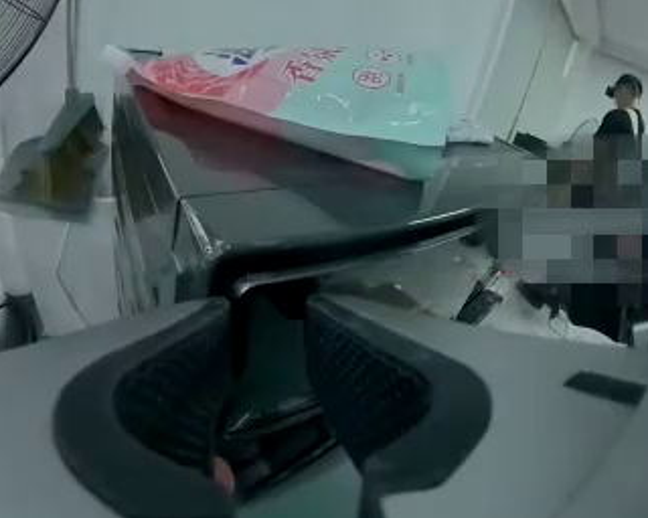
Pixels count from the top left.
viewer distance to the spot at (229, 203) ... 4.9 inches.
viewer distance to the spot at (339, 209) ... 5.5 inches.
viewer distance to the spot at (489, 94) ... 82.9 inches.
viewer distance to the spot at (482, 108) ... 84.7 inches.
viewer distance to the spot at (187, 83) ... 6.6 inches.
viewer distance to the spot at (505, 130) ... 111.5 inches.
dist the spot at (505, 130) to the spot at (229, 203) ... 139.0 inches.
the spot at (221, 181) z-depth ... 5.1 inches.
